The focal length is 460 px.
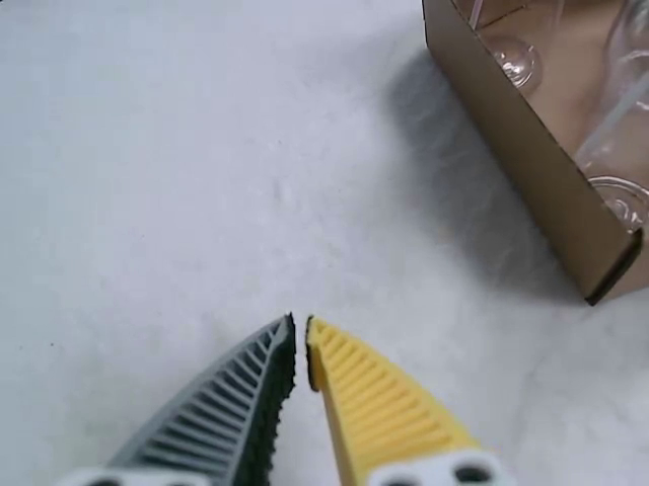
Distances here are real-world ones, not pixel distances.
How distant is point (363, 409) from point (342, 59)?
0.673 feet

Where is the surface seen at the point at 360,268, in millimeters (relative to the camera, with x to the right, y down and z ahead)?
(15, 11, 196)

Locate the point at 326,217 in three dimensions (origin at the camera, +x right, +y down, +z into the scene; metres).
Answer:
(0.000, -0.012, 0.209)

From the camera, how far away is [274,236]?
0.210 m

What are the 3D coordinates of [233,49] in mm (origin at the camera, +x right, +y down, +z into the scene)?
(-55, -116, 273)

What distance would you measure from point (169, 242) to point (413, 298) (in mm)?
119

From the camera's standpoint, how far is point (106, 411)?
191mm

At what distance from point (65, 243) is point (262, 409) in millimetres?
185

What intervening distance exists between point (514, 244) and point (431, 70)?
103 millimetres

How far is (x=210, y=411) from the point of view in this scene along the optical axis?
9.3 cm

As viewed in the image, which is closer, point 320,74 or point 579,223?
point 579,223

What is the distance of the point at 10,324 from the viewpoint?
0.220 m

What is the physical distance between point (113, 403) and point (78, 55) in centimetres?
23.3

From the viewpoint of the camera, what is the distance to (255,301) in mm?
199

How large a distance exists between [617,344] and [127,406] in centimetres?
19.1

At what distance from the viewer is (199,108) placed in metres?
0.257

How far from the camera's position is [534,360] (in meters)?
0.167

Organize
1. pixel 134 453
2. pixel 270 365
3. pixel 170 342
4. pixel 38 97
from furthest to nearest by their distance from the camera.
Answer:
pixel 38 97 > pixel 170 342 > pixel 270 365 > pixel 134 453

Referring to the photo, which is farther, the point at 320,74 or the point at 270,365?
the point at 320,74

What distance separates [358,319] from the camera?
0.186 metres

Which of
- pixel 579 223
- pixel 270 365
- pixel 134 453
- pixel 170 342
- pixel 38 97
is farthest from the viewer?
pixel 38 97

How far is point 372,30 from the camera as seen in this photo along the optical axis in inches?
10.00

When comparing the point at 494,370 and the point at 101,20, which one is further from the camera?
the point at 101,20
